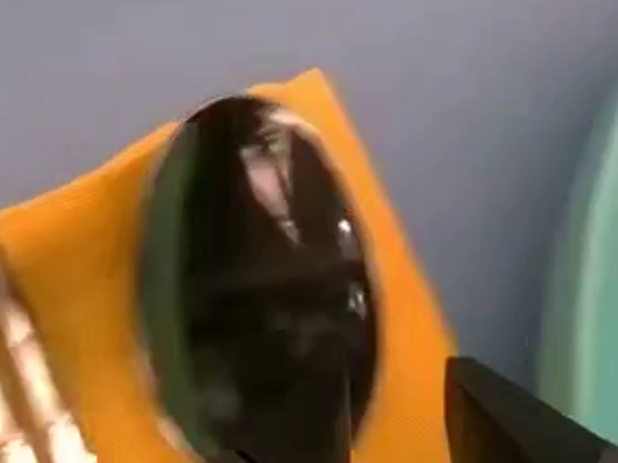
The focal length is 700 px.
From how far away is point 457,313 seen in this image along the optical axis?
0.145 metres

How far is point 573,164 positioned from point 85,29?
0.363 feet

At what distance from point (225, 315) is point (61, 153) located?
0.140 ft

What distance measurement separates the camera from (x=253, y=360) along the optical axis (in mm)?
103

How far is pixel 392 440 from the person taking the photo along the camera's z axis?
130mm

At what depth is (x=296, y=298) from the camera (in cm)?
10.5

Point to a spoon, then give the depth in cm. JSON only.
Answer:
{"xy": [257, 304], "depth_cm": 10.4}

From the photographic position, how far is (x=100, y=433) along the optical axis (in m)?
0.106

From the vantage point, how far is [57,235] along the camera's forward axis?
106mm

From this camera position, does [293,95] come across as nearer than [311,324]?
No

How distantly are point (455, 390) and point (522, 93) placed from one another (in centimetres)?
8.9

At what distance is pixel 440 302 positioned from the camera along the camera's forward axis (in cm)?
14.4

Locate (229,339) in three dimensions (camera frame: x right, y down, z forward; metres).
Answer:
(-0.012, 0.016, 0.104)

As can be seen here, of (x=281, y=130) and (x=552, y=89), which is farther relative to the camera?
(x=552, y=89)

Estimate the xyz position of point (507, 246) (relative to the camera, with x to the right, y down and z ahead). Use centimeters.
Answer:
(4.4, 0.3, 15.2)

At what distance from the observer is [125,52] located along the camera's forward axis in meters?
0.128

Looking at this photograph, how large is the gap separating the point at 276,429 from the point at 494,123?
0.101 m

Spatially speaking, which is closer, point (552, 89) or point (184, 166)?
point (184, 166)
